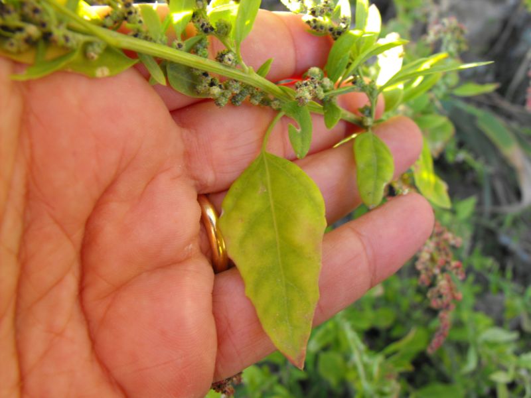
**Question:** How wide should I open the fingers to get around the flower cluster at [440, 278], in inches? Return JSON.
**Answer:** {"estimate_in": 0.5}

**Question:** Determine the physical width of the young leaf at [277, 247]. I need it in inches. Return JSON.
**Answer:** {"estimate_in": 0.8}

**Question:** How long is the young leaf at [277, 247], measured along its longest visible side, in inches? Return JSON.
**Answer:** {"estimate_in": 1.9}

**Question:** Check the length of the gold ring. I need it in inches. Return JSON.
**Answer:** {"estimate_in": 0.8}

